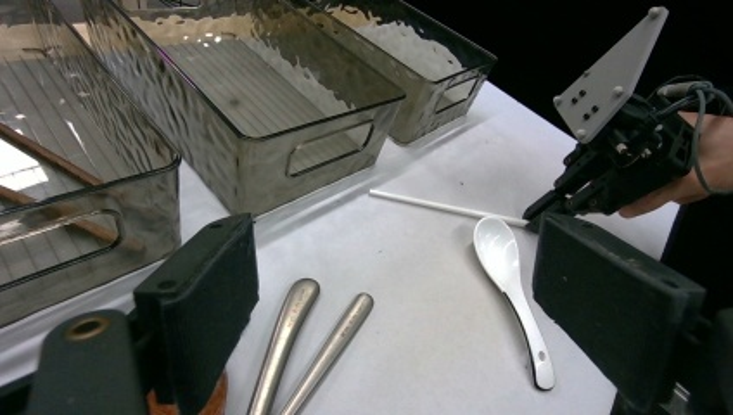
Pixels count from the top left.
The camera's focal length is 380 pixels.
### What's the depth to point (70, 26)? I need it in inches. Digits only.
9.5

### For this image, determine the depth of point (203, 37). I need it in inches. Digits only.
16.4

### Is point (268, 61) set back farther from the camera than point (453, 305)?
Yes.

